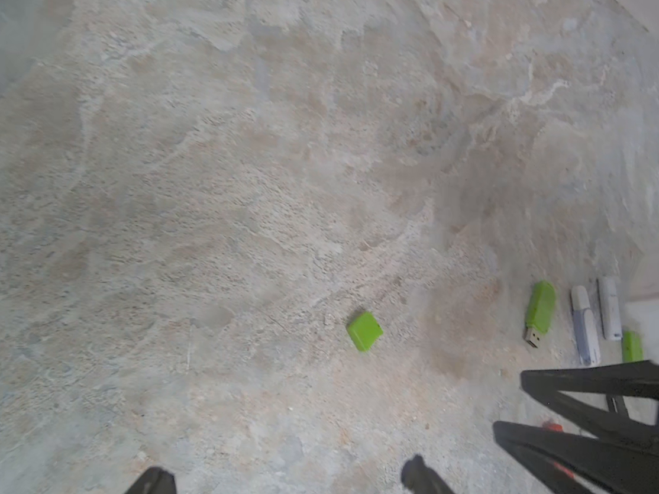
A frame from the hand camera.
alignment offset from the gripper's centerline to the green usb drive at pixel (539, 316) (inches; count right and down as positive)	(7.8, 3.8)
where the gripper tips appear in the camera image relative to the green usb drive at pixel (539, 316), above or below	below
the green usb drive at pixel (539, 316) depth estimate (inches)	12.5
